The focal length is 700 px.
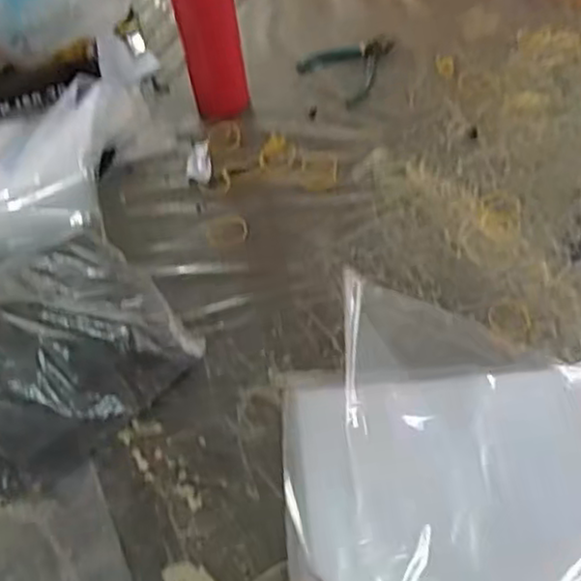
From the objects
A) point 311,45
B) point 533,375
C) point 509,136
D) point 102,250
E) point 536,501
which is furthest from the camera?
point 311,45

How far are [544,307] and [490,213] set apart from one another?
0.392 ft

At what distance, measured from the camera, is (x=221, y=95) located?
808mm

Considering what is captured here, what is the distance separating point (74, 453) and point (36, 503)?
51mm

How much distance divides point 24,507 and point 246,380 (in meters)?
0.217

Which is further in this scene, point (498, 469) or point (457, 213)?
point (457, 213)

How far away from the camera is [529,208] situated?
722 mm

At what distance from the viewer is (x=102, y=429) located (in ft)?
2.000

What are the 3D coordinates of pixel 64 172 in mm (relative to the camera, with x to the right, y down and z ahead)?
(-237, -122, 725)

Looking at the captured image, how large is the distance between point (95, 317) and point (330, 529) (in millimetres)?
266

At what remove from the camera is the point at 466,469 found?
0.565 meters

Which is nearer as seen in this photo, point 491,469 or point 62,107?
point 491,469

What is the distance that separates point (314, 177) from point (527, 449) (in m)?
0.357

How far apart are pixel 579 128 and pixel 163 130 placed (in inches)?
18.29

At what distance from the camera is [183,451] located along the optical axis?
606mm

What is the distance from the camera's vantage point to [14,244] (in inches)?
28.40

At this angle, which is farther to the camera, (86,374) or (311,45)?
(311,45)

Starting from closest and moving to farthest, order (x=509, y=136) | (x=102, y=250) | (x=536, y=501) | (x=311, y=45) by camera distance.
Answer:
(x=536, y=501) → (x=102, y=250) → (x=509, y=136) → (x=311, y=45)

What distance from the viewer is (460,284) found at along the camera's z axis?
67.5 cm

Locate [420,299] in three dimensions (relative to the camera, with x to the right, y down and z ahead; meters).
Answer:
(0.121, 0.009, 0.666)

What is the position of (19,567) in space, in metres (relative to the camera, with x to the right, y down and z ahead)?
(-0.222, 0.227, 0.557)

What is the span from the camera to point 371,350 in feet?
2.022

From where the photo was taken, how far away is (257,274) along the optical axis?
708 millimetres
